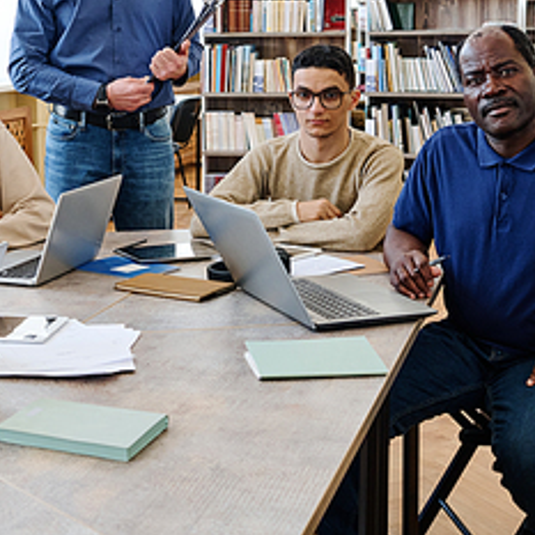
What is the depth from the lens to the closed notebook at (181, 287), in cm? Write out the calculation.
Edge pixels: (124, 279), (224, 293)
Physical size across the view ≈ 21.7 cm
Size in the image = sqrt((224 - 124)^2 + (293 - 279)^2) = 101 px
Focal length ≈ 970 px
Depth = focal length * physical size / size in the image = 970 * 21.7 / 101 = 208.4 cm
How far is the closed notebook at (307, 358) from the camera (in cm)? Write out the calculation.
Edge pixels: (246, 362), (380, 357)
Physical size across the view ≈ 22.1 cm
Size in the image = sqrt((380 - 246)^2 + (362 - 357)^2) = 134 px
Depth = focal length * physical size / size in the image = 970 * 22.1 / 134 = 160.0 cm
